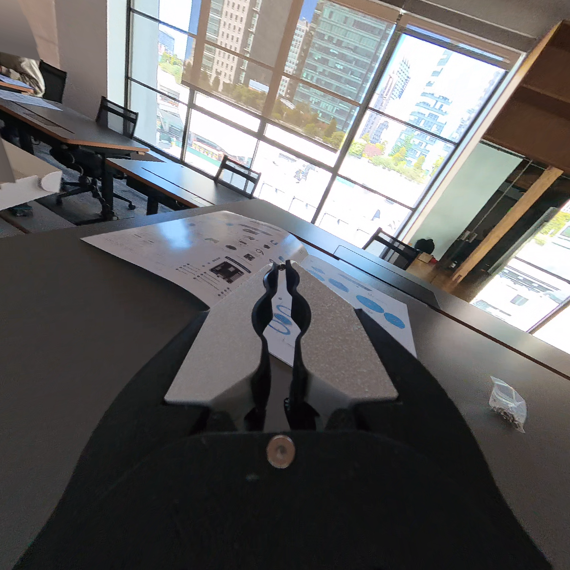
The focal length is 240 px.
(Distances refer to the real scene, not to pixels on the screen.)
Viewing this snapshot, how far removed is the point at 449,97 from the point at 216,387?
3796 millimetres

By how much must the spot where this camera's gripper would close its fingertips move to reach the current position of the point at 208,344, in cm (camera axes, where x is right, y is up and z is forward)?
(-2.4, -3.3, -7.3)

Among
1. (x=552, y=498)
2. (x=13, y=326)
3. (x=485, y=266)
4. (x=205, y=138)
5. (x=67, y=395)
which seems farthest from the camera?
(x=205, y=138)

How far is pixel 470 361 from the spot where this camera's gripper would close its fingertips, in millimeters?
383

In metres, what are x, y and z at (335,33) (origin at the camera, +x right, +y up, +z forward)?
(0.583, 2.885, 2.739)

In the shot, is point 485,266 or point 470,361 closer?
point 470,361

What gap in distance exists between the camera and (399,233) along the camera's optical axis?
10.835ft

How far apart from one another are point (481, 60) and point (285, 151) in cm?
224.8

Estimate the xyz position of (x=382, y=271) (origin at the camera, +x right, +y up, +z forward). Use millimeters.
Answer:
(232, 33, 570)

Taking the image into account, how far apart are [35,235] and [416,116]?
3670mm

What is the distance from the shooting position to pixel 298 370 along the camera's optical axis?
0.075m

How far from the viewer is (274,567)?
3.7 cm

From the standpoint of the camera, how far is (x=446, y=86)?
8.580 ft

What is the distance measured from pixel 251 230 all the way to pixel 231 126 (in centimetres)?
391.8

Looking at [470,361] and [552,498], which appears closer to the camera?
[552,498]

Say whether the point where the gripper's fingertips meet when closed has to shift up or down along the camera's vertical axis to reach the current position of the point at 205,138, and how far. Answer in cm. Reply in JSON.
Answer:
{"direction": "up", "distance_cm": 228.8}

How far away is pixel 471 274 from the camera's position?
2677mm

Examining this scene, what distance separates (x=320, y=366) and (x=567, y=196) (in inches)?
130.95

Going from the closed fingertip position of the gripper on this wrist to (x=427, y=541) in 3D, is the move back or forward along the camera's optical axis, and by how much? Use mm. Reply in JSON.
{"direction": "back", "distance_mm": 114}

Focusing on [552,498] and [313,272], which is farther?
[313,272]

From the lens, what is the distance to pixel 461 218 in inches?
100.32

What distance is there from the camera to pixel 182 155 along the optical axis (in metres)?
3.943

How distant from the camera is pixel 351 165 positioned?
10.584 ft

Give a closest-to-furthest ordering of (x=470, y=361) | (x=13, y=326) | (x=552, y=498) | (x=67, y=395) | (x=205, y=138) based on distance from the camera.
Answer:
(x=67, y=395) < (x=13, y=326) < (x=552, y=498) < (x=470, y=361) < (x=205, y=138)

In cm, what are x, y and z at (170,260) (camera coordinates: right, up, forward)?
(-13.1, 2.8, 27.4)

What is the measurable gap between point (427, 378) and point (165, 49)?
5135mm

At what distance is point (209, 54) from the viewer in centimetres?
326.3
